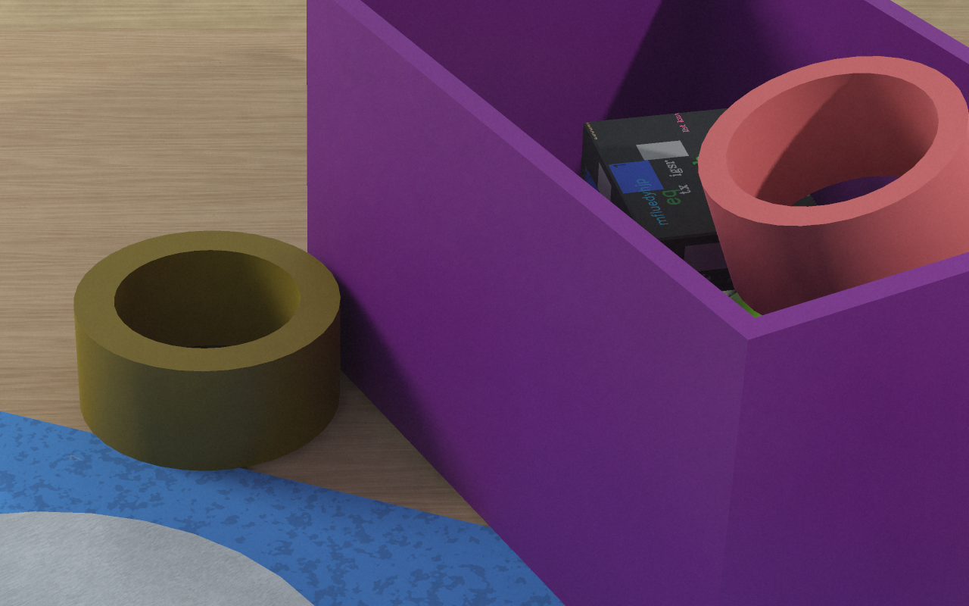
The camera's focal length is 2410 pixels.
Operator: Do you think the point at (544, 82) or the point at (578, 223) is closer to the camera? Tell me briefly.
Robot: Going with the point at (578, 223).
Operator: How far from the camera would you say the point at (743, 126) is? No need to be exact. Tell me briefly.
Robot: Maybe 34 inches.
Operator: I'd like the distance from the camera to the point at (266, 98). No need to be exact. Tell me briefly.
Robot: It's 49 inches away.
Operator: How far off is the point at (591, 73) from whoever took this picture? No need to be exact. Tell me briefly.
Robot: It's 42 inches away.
Operator: How far from the camera would you say the point at (297, 324) is? No need to be exact. Tell me briefly.
Robot: Its depth is about 38 inches.
